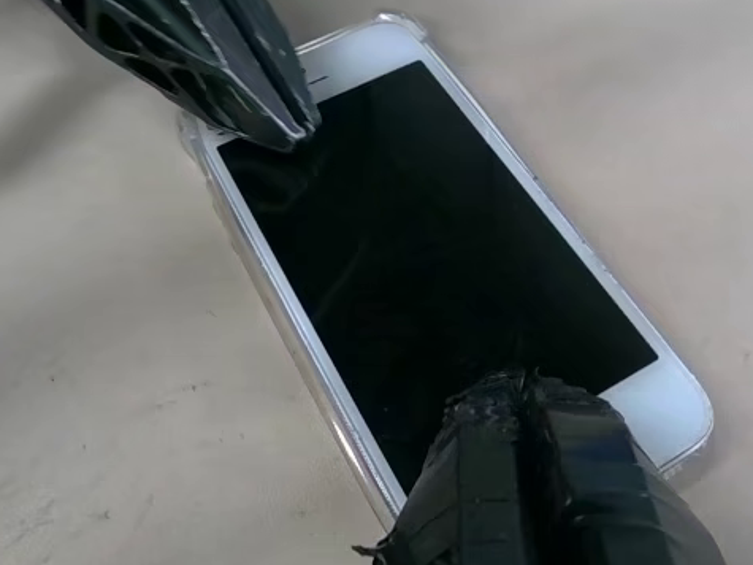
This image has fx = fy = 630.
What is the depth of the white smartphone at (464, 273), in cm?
12.8
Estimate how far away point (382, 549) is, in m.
0.065
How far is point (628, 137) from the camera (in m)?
0.145
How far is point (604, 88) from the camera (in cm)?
15.0
